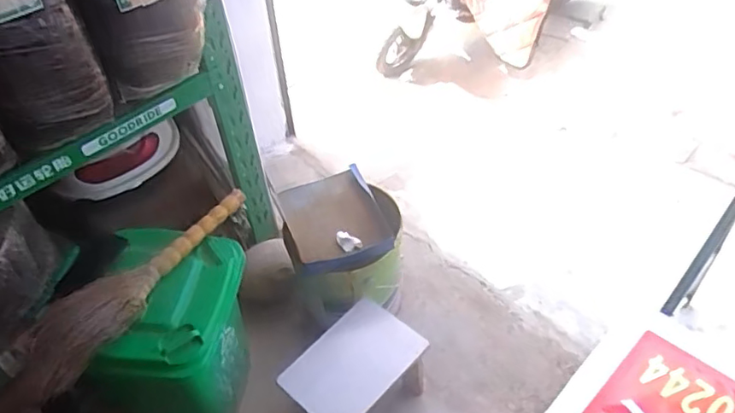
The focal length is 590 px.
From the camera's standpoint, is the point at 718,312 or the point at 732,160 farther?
the point at 732,160

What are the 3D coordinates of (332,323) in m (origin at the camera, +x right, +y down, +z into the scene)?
(-0.088, 0.284, 1.411)

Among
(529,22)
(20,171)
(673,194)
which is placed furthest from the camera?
(529,22)

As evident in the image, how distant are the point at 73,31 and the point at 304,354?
0.80 metres

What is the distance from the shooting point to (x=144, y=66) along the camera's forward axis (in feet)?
3.77

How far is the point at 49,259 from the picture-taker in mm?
1376

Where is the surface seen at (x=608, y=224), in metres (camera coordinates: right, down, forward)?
(0.917, 0.072, 2.326)

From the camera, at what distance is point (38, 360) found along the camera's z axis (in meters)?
1.00

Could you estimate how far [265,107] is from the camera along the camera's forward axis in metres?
2.01

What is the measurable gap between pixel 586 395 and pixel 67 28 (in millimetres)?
1272

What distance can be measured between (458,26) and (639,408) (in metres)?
1.89

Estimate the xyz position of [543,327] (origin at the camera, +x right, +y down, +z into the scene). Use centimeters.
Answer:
(45.8, 31.8, 157.5)

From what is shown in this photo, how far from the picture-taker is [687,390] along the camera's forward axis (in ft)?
4.24

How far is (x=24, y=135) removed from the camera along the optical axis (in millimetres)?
1096

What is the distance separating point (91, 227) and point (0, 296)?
0.29 m

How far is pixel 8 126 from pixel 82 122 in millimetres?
134

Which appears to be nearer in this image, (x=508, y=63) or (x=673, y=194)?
(x=673, y=194)

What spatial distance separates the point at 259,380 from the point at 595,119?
1855 millimetres

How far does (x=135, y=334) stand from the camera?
3.467 feet

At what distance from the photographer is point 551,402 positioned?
135.4 cm

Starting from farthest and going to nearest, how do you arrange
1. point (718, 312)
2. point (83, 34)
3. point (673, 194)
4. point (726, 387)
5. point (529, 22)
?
point (529, 22) > point (673, 194) > point (718, 312) > point (726, 387) > point (83, 34)

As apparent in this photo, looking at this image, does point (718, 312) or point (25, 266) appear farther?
point (718, 312)

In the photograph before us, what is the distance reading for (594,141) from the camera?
8.384ft
